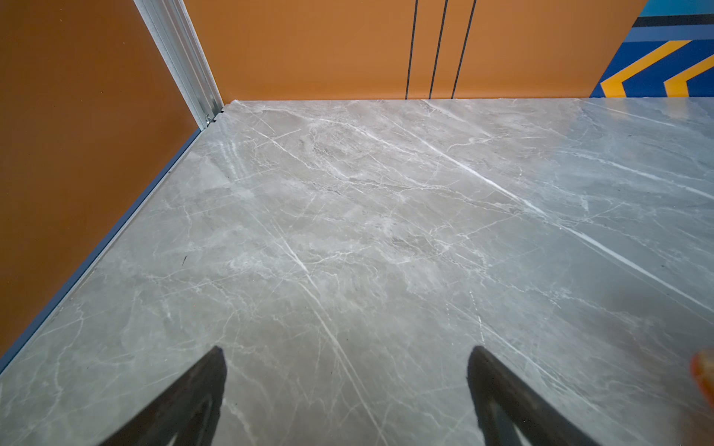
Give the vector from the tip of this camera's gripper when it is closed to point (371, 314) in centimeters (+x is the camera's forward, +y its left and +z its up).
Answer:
(8.4, -1.7, -1.3)

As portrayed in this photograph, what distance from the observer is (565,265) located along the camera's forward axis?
19.2cm

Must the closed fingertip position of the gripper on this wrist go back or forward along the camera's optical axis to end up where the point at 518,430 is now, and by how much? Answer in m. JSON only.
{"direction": "back", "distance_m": 0.022}

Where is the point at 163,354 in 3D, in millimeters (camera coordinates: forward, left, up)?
(169, 125, -86)

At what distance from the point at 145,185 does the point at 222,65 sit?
0.718ft

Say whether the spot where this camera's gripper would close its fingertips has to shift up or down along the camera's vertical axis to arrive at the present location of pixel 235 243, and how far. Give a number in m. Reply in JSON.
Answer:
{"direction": "up", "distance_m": 0.030}

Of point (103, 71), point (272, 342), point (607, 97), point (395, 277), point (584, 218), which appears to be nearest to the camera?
point (272, 342)

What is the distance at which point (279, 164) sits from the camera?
0.971ft

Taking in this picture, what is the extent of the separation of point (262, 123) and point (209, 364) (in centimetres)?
33.4

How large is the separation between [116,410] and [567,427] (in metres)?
0.221

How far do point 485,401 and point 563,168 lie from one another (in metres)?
0.273

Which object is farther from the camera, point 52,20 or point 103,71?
point 103,71

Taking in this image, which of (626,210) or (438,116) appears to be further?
(438,116)

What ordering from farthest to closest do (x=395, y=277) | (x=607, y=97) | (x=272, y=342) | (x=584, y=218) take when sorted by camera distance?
(x=607, y=97) > (x=584, y=218) > (x=395, y=277) > (x=272, y=342)

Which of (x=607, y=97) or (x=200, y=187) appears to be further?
(x=607, y=97)

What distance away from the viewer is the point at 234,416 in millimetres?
145

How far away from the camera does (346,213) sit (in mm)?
240

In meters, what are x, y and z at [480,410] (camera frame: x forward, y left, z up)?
(0.088, -0.047, -0.063)

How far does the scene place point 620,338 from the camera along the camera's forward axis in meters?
0.159

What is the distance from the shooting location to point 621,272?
7.32 inches

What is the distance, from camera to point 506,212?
9.04 inches

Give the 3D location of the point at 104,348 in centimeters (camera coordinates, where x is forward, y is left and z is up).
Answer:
(17.4, 17.0, -8.5)

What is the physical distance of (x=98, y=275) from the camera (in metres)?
0.213

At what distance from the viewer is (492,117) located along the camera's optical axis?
33.3cm

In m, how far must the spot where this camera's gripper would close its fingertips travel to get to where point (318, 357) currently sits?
0.078

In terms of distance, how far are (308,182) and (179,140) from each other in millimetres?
241

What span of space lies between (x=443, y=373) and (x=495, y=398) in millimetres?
82
